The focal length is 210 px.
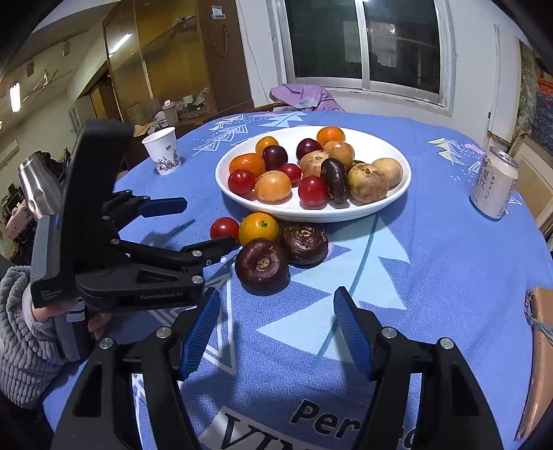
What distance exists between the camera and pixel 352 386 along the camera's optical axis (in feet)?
0.350

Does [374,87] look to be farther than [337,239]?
Yes

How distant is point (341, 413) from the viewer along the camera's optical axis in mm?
95

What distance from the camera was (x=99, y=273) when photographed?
0.290ft

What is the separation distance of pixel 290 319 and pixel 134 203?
17.5cm

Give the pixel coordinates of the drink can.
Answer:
(495, 183)

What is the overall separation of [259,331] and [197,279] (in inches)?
2.42

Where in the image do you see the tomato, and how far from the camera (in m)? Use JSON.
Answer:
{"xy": [225, 227], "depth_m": 0.198}

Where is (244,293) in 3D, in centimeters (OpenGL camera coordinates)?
(-2.8, -4.8, -17.3)

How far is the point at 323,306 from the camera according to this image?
0.507 ft

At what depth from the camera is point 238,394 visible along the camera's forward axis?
112 millimetres

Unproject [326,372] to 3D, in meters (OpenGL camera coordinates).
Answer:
(0.032, -0.090, -0.117)

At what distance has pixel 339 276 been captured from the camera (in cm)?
17.2

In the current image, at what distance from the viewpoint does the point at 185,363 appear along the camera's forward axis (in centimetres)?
6.4

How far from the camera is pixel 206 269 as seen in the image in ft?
0.640

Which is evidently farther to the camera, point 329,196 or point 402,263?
point 329,196

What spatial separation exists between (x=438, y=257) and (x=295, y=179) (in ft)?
0.600

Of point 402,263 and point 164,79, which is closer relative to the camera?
point 402,263

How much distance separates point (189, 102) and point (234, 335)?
180.5 centimetres
